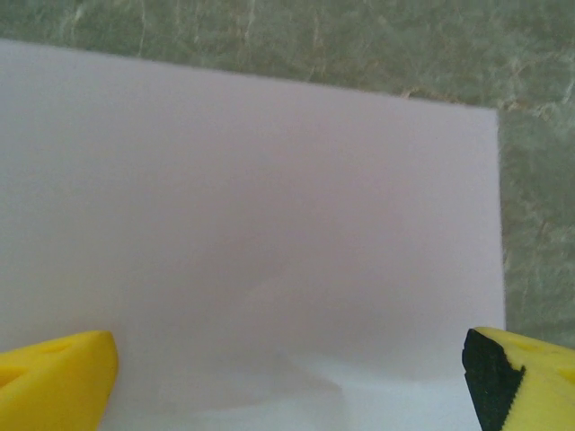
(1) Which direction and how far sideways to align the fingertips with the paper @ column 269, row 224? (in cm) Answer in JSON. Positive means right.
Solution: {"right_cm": -0.6}
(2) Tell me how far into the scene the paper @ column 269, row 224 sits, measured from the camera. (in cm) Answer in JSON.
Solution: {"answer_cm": 11.1}
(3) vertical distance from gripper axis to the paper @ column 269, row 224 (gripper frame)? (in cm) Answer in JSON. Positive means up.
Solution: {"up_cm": 2.1}
